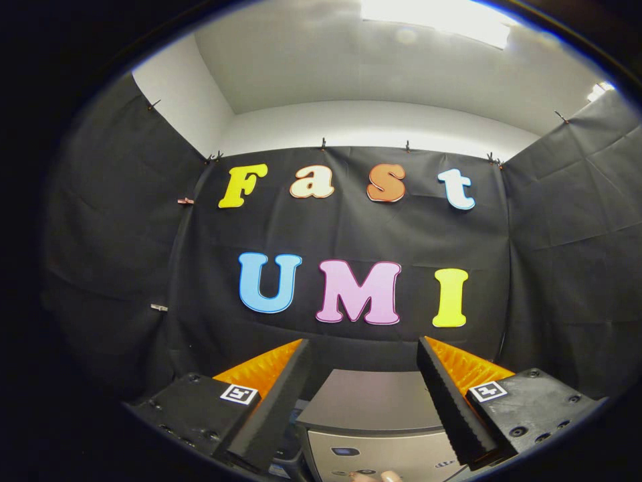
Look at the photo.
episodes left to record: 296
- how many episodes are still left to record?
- there are 296 episodes left to record.
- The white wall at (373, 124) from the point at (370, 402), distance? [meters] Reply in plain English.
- It's about 2.420 m.
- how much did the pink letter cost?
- i can't tell what it cost from a photo.
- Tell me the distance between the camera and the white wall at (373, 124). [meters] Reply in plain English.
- I'd say 1.925 m.
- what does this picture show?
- it's a fisheye view of colourful letters on black cloth, with two black and orange gripper fingers in front and a grey boxy machine below.
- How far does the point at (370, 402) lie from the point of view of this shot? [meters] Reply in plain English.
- It's 0.303 m away.
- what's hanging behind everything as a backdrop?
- dark black fabric is hung up around the space, with a pale wall and ceiling above it.
